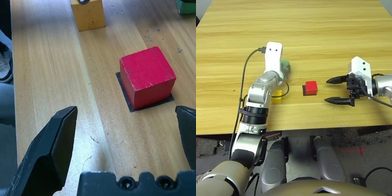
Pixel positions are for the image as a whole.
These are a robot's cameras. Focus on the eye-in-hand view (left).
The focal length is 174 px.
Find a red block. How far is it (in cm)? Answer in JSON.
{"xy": [148, 75], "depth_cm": 15.9}
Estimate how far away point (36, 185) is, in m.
0.072
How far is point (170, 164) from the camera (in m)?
0.157
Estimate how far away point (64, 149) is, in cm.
9.5
